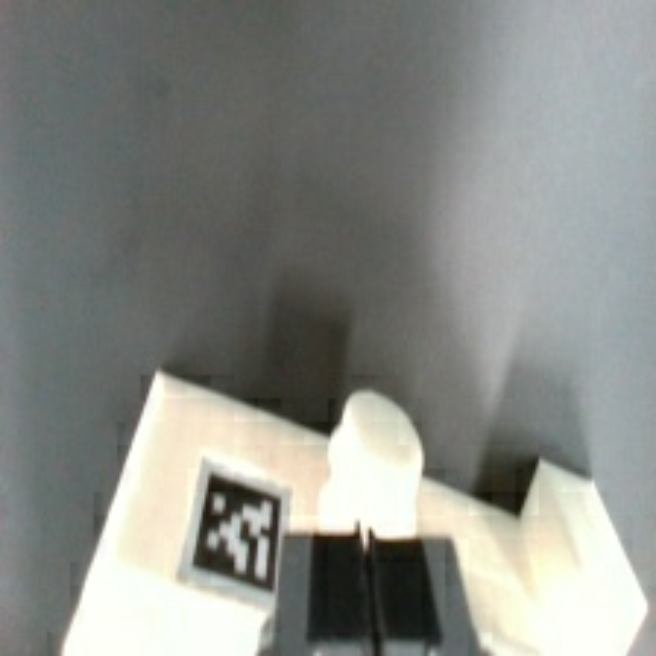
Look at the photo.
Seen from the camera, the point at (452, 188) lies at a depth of 12.5 cm.
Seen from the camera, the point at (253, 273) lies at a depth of 13.1 cm.
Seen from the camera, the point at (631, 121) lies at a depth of 12.1 cm.
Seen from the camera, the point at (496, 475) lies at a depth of 15.2 cm.
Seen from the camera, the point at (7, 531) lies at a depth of 15.6 cm.
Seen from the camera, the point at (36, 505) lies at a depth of 15.3 cm.
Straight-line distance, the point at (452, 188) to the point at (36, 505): 14.4 cm.
